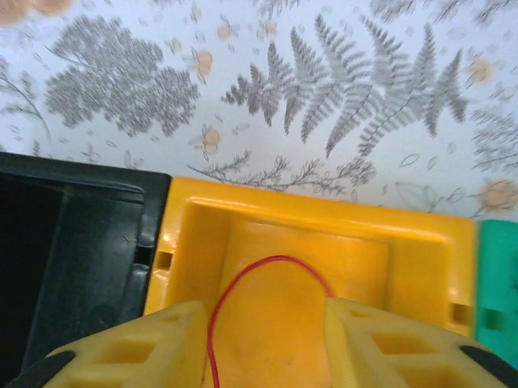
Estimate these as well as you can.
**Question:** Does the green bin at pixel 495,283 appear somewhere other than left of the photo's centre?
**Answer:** yes

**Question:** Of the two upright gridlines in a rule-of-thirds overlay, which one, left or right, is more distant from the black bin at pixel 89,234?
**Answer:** right

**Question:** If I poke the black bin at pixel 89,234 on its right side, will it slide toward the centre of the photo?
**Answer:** no

